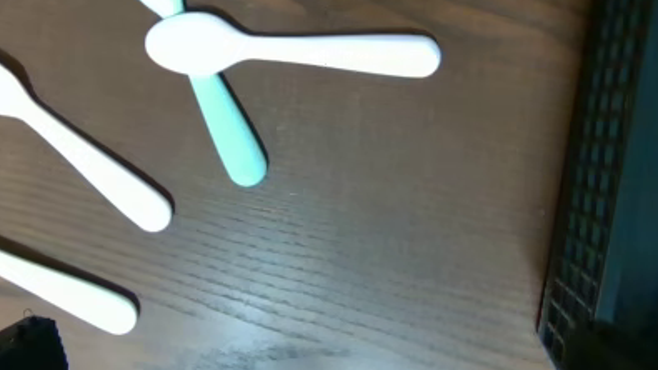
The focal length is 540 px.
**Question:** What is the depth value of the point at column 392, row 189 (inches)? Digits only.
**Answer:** 11.9

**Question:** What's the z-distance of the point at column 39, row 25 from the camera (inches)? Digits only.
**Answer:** 11.6

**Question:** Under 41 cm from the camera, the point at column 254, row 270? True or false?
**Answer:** true

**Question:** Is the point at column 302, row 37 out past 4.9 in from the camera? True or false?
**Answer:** true

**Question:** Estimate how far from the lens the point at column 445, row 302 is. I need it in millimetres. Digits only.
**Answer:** 310

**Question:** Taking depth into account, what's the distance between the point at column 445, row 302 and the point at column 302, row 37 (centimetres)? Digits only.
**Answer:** 16.8

